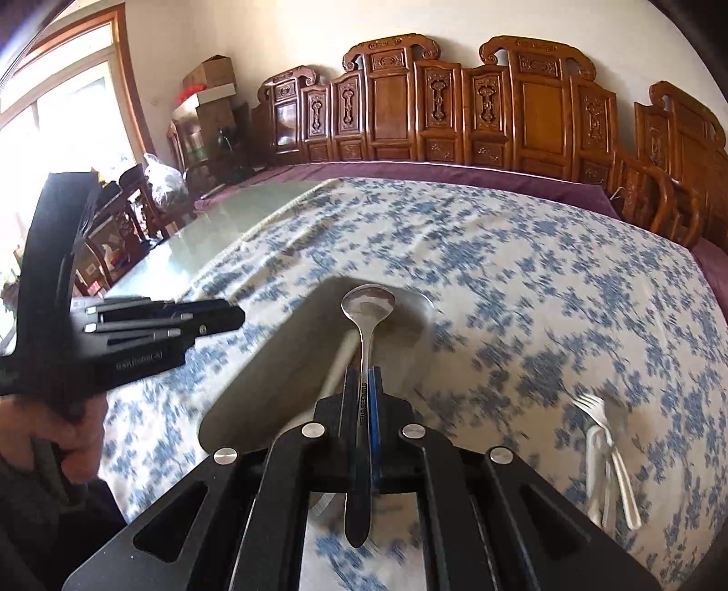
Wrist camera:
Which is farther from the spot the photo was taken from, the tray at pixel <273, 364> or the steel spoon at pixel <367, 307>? The tray.
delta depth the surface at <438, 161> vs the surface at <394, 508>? 97.4 centimetres.
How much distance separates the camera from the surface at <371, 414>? 8.7 centimetres.
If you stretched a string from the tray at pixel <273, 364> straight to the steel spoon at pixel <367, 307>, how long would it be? 13.5 centimetres.
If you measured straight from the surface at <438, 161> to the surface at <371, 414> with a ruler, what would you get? 126.9 centimetres.
